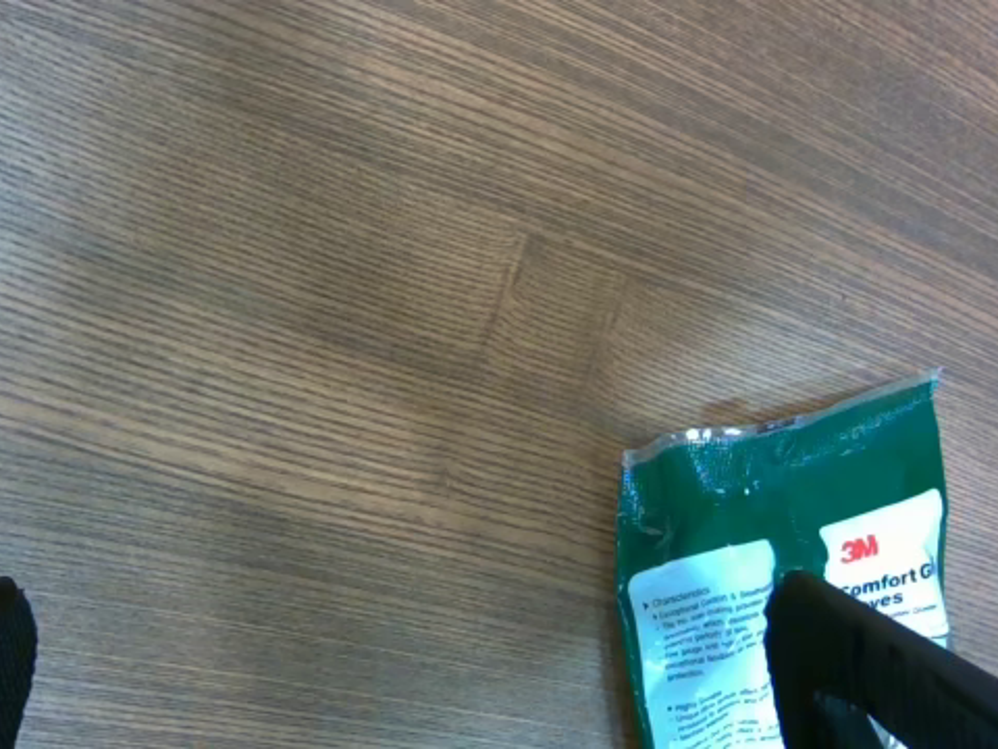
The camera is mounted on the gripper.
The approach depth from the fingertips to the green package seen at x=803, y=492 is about 115 mm.
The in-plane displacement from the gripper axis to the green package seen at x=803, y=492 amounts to 131 mm to the right and 62 mm down.
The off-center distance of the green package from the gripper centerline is 131 mm to the right.
